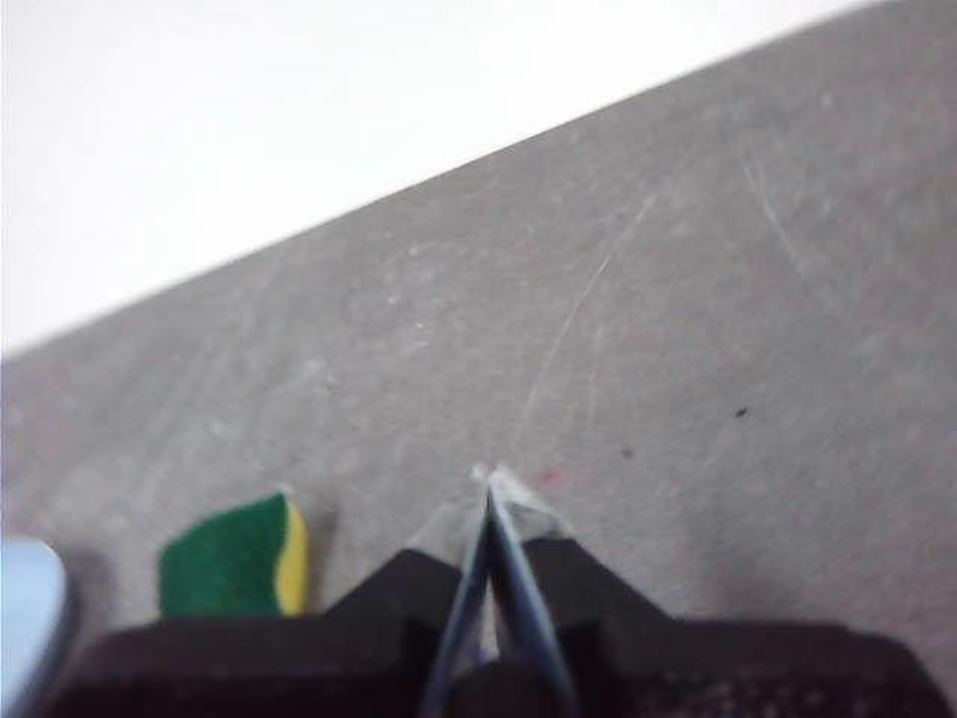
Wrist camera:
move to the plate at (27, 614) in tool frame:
254 mm to the left, 194 mm down, 179 mm forward.
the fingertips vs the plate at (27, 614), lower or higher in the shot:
Higher.
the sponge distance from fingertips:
203 mm.
